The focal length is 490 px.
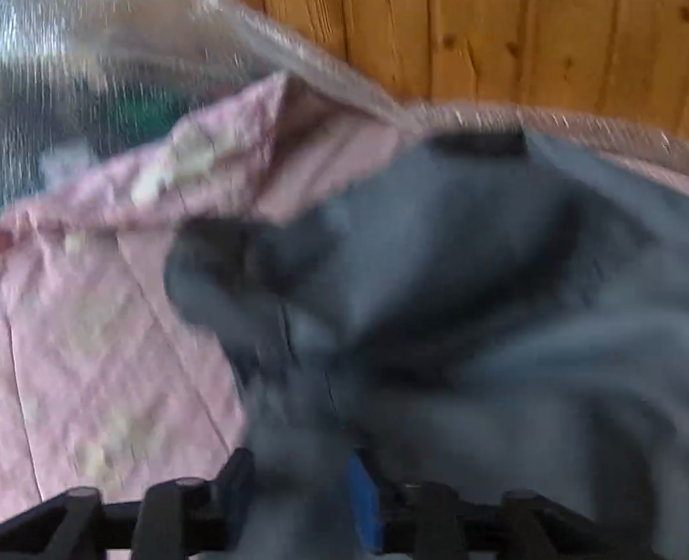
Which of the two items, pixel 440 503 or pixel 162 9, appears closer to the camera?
pixel 440 503

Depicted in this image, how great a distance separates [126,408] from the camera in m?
0.265

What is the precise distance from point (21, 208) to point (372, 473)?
426 mm

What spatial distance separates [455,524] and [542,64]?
0.456m

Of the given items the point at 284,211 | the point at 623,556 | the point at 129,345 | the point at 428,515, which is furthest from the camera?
the point at 284,211

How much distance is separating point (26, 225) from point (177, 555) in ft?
1.423

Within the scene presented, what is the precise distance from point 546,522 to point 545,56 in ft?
1.469

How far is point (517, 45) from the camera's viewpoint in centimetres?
40.9

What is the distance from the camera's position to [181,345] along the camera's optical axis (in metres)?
0.295

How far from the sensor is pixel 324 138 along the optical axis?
17.51 inches

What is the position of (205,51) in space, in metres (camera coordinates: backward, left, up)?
(-0.459, 0.139, 0.246)

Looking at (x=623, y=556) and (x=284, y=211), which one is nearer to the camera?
(x=623, y=556)

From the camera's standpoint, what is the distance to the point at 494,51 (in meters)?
0.421

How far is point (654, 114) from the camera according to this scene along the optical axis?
1.299ft

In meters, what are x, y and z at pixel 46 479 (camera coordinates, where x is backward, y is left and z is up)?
(-0.231, 0.176, -0.114)

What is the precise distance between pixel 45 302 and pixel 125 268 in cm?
7.3

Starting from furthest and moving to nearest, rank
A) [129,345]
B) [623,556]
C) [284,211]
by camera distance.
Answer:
[284,211]
[129,345]
[623,556]

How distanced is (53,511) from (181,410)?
19.4 cm

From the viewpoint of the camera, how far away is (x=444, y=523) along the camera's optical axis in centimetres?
8.0

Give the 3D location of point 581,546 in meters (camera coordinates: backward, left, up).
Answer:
(-0.073, -0.046, -0.047)

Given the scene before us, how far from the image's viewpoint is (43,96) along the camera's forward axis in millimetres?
469

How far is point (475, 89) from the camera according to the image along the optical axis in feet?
1.501

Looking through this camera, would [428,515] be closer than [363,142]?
Yes
